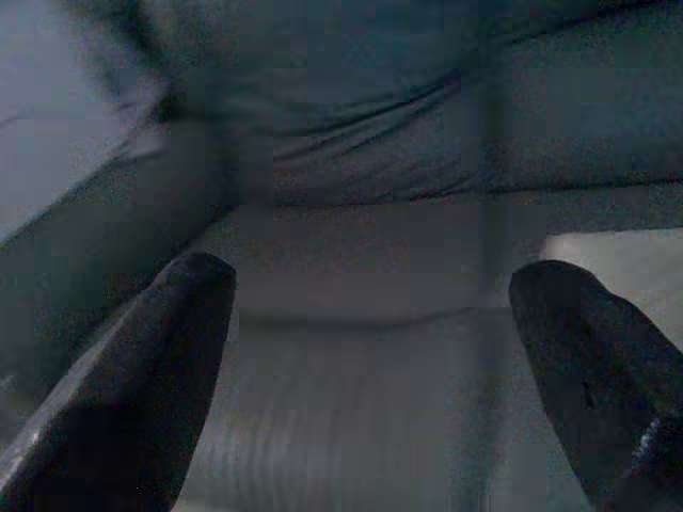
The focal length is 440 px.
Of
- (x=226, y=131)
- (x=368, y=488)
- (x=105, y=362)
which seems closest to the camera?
(x=105, y=362)

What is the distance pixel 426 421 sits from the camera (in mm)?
421

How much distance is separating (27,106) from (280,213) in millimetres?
423

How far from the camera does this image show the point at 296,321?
58.6 centimetres

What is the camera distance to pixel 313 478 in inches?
17.48

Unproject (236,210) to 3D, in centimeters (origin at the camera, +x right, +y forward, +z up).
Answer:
(-22.0, 88.8, 8.9)

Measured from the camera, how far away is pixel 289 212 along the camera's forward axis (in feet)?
2.73

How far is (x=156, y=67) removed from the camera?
0.90 meters

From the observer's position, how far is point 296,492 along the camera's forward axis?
45.4 cm

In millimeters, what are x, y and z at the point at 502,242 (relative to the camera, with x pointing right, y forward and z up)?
(221, 612, 17)

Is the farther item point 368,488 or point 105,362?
point 368,488

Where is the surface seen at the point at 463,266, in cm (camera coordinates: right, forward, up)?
(16.0, 58.9, -1.6)

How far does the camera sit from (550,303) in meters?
0.08

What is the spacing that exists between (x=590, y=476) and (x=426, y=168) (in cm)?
70.7

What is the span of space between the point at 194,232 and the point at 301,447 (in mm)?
508

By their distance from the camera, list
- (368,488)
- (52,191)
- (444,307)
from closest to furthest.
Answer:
(368,488), (444,307), (52,191)

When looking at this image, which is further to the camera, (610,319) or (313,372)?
(313,372)

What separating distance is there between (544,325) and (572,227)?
0.58 metres

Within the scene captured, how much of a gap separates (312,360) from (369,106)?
0.44 metres

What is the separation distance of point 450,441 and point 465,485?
0.126 feet

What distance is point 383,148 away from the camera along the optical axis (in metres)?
0.75

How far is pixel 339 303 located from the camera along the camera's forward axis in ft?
1.94

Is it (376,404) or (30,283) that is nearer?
(376,404)
